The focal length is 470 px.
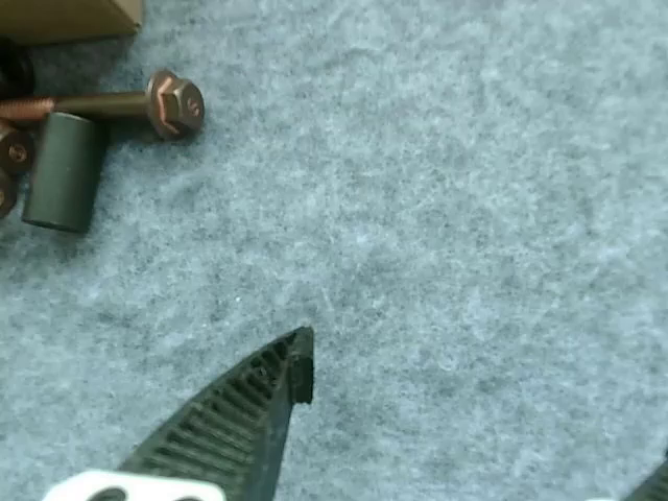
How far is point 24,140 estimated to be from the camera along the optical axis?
153 millimetres

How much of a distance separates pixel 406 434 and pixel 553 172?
8.4 cm

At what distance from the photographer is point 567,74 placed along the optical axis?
0.137 m

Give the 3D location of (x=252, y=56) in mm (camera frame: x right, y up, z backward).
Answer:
(-30, 62, -152)

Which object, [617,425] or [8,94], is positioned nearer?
[617,425]

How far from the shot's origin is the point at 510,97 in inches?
5.45

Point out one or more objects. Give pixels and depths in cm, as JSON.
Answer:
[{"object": "sleeve", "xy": [65, 170], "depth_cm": 14.1}, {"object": "bolt", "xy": [125, 104], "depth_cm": 14.4}]

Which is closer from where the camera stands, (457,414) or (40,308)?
(457,414)

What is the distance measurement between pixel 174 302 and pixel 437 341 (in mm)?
80

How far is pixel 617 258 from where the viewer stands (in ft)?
0.422

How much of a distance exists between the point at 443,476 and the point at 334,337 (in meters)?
0.047

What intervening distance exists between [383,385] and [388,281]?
29mm

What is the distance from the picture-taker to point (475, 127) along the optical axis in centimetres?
13.9

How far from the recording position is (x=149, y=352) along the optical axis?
0.472ft

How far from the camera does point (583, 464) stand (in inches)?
4.87

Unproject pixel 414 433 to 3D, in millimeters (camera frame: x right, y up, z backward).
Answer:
(19, -51, -130)

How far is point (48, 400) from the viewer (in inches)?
5.78
